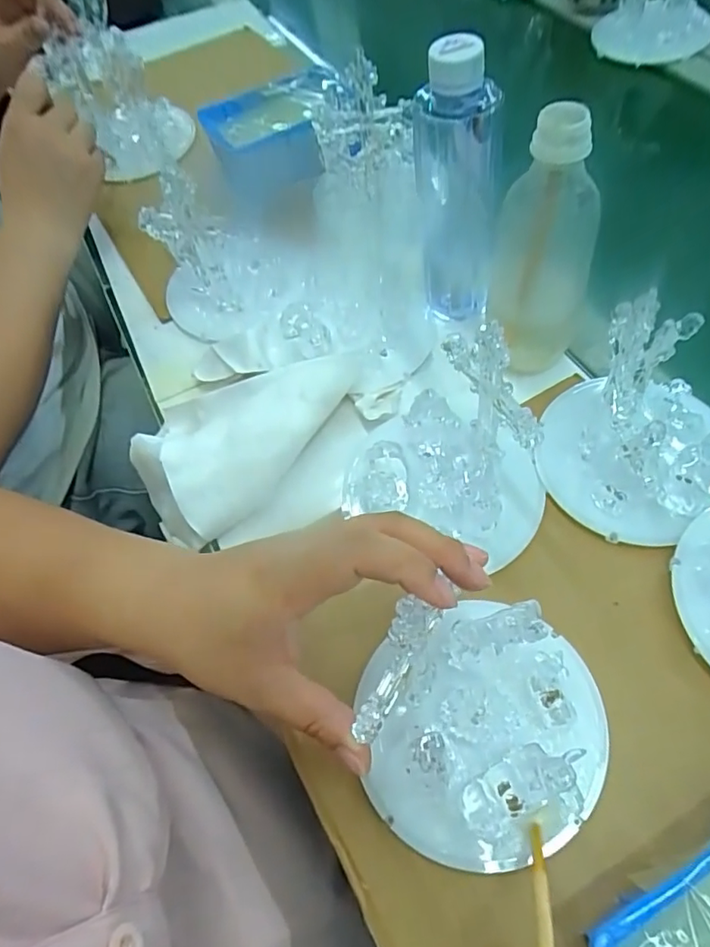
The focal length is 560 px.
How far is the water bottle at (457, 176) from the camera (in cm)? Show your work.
Endpoints: (461, 31), (451, 320)
True span: about 19.8 cm
Span in pixels = sqrt((461 - 451)^2 + (320 - 31)^2) = 289 px
Depth = focal length * true span / span in pixels = 560 * 19.8 / 289 = 38.4 cm
